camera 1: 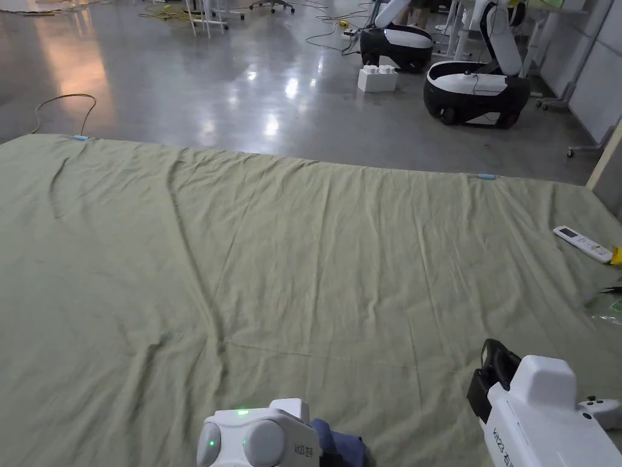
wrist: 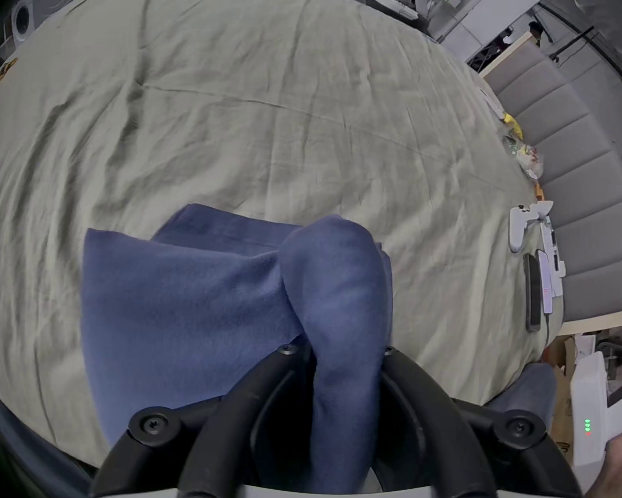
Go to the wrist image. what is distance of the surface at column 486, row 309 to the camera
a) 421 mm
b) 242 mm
b) 242 mm

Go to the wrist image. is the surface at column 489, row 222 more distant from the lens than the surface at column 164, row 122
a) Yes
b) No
a) Yes

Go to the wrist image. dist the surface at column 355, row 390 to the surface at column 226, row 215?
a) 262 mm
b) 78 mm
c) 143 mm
c) 143 mm

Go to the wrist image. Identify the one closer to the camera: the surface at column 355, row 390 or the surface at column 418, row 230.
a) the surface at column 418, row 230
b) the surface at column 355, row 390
b) the surface at column 355, row 390

